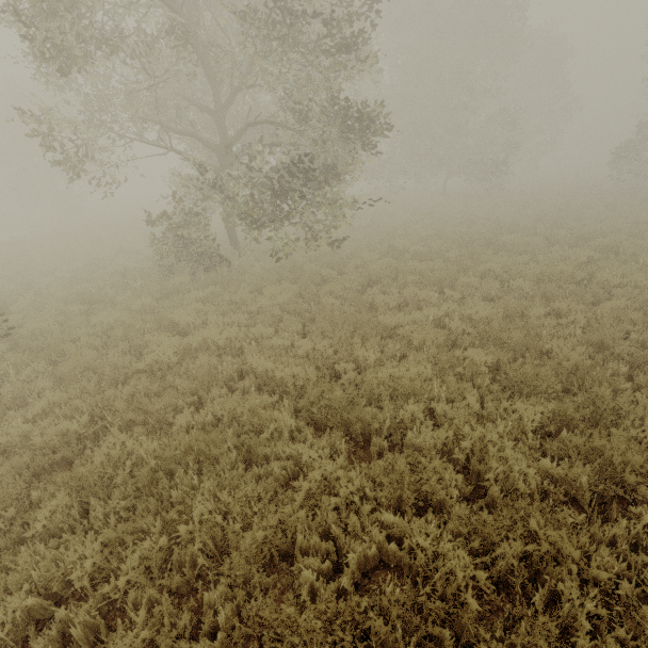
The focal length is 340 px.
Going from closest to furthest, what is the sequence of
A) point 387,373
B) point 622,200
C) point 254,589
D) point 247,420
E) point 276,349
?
point 254,589
point 247,420
point 387,373
point 276,349
point 622,200

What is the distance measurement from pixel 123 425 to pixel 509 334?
6.78 metres

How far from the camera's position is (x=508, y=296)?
28.5 ft

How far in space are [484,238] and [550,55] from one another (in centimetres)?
3156

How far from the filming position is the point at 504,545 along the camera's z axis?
3.05m

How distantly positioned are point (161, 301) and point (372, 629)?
9425 mm

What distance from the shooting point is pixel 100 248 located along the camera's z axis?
16850 millimetres

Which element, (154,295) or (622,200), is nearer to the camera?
(154,295)

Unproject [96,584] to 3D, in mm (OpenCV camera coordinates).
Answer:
(-2294, 2631, 3436)

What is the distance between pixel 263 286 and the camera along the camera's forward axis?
1023 centimetres

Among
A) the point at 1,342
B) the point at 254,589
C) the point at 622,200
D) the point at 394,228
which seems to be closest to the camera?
the point at 254,589

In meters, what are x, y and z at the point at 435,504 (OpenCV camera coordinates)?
(1.26, 2.04, 3.83)

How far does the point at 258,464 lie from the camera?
463cm

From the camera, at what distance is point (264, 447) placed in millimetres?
4502

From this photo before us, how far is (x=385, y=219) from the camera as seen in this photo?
66.4ft

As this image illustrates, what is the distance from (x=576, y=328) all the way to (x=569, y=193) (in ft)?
82.1

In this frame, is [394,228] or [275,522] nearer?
[275,522]

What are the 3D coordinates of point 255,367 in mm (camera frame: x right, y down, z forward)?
(-1219, 772, 6061)

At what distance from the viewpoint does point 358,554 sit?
3.27 m

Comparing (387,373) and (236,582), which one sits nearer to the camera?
(236,582)

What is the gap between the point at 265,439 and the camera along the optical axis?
187 inches
